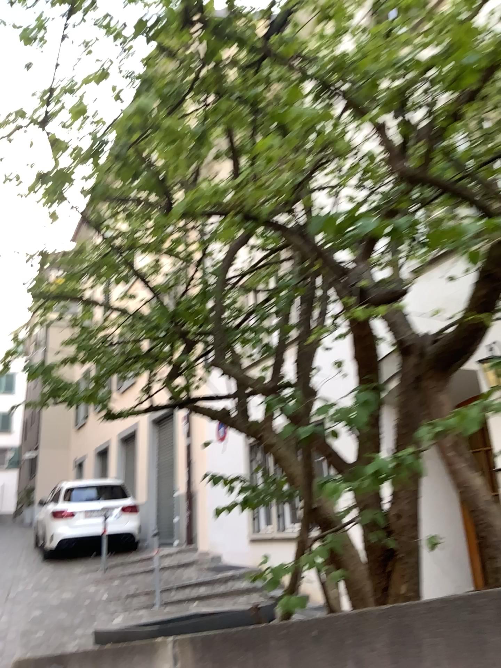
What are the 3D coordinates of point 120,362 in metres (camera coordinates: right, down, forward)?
(-0.60, 0.14, 2.54)

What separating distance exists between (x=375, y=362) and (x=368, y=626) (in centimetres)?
79

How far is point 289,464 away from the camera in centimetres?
227

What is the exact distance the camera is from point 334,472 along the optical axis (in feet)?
6.49

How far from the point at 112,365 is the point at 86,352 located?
128 mm

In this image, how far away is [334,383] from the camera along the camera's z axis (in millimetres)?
2996

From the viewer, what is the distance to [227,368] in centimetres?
223

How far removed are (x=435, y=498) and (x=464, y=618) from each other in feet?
2.04

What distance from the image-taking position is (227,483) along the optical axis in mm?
2375

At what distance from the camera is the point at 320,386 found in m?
3.01

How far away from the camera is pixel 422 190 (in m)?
1.88

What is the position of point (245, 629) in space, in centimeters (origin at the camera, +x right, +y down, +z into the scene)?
(-2, 77, 145)

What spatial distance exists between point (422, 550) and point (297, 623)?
445 mm

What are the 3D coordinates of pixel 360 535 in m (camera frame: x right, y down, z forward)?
(0.36, 0.67, 1.86)

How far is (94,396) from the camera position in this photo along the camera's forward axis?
2.64m

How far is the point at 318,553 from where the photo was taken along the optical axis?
2.02m
